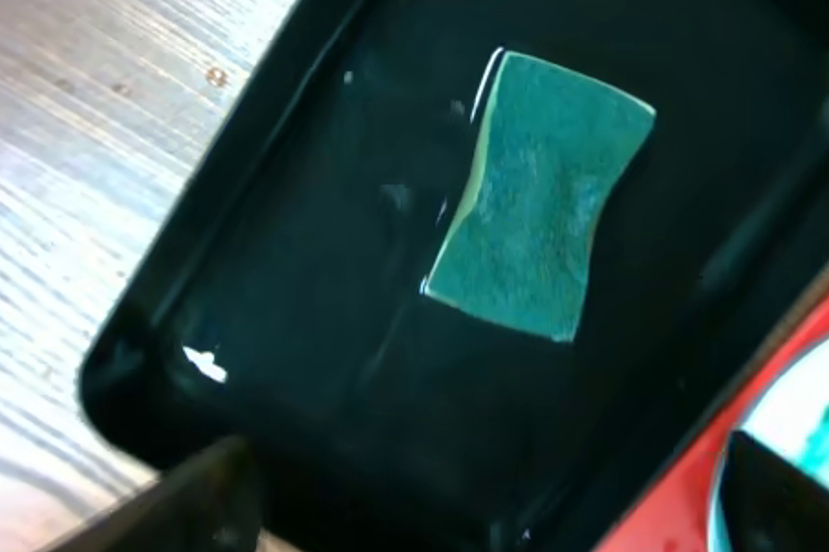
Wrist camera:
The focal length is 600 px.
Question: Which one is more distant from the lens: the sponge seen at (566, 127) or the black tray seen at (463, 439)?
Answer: the black tray

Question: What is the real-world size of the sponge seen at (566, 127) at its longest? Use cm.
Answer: 8.8cm

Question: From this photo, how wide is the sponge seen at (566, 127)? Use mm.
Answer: 46mm

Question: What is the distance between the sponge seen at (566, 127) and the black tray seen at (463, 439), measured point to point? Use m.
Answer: 0.135m

